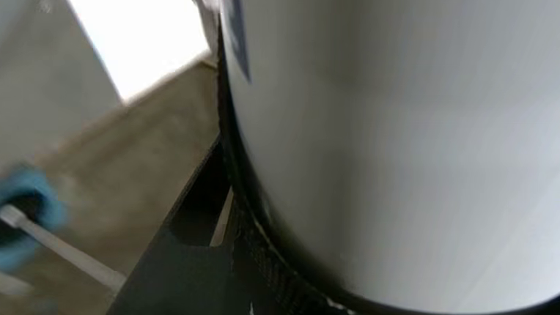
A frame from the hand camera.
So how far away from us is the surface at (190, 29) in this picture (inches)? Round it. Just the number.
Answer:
14
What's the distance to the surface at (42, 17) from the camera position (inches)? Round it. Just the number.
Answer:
10
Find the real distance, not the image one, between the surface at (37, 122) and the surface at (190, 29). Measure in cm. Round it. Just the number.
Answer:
12
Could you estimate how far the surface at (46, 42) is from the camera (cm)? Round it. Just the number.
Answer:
27
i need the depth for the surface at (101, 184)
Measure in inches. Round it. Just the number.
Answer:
34
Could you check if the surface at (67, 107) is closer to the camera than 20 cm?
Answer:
no
